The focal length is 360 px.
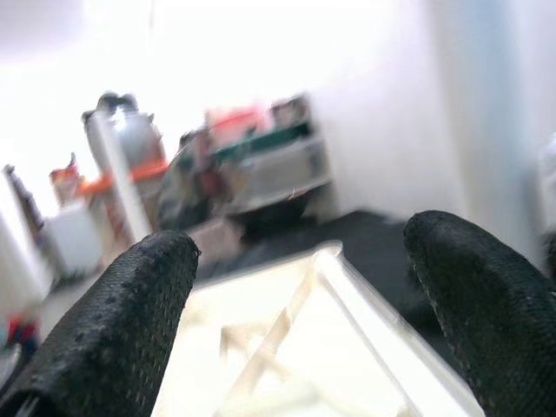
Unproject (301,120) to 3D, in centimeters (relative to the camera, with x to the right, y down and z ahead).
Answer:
(6.0, -26.0, 103.9)

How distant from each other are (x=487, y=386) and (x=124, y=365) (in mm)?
69

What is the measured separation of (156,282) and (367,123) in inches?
33.63

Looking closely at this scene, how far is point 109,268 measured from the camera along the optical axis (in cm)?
7.3

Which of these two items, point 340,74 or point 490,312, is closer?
point 490,312

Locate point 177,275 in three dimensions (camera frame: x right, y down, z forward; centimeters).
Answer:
(-2.5, 1.6, 8.4)

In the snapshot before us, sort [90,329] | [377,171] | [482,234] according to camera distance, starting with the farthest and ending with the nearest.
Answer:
[377,171], [482,234], [90,329]

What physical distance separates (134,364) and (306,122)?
1026mm

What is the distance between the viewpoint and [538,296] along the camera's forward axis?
0.061 metres

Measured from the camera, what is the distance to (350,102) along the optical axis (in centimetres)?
88.7

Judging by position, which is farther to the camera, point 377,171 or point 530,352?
point 377,171

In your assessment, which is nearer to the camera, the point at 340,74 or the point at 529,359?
the point at 529,359

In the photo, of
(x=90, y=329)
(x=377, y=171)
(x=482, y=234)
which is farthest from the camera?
(x=377, y=171)

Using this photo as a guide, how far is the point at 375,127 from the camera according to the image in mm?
845

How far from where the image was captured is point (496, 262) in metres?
0.069

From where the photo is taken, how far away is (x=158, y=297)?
7.3cm

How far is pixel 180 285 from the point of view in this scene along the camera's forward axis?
85 millimetres

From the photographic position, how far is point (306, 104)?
1.031 metres

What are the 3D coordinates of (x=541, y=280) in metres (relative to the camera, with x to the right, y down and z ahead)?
(0.048, 0.013, 0.065)

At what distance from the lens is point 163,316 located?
0.248 feet

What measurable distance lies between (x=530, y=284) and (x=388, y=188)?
0.829 m

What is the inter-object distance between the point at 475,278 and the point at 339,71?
89.2 centimetres
